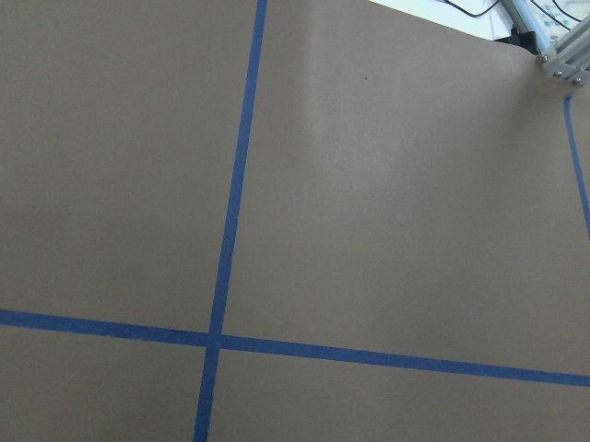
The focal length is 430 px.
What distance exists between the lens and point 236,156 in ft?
1.224

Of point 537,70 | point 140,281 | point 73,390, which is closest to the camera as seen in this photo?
point 73,390

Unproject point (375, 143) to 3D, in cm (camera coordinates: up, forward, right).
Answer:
(8.0, 42.5, 7.9)

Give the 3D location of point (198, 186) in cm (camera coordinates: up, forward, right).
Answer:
(3.1, 35.3, -8.0)

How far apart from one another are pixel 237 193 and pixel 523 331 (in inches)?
11.52

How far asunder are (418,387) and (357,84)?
29.6cm

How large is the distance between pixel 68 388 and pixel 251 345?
0.123 metres

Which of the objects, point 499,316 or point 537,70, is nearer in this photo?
point 499,316

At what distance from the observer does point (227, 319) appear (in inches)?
12.68

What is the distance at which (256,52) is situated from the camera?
1.377 feet

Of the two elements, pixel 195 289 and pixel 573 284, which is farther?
pixel 573 284

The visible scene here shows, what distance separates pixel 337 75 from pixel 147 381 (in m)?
0.332

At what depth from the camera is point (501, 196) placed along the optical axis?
0.451 meters

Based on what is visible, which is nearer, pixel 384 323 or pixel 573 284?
pixel 384 323

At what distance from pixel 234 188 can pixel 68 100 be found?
14.9cm

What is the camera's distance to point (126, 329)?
29.9 cm

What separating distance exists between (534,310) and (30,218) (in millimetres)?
441

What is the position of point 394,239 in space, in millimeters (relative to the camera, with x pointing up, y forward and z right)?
(-15, 392, 90)

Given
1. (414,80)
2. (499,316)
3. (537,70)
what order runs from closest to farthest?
1. (499,316)
2. (414,80)
3. (537,70)

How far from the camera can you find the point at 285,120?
402mm

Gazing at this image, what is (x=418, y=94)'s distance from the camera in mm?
467

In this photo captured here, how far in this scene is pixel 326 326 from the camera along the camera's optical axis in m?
0.343

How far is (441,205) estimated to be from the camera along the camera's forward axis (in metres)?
0.422
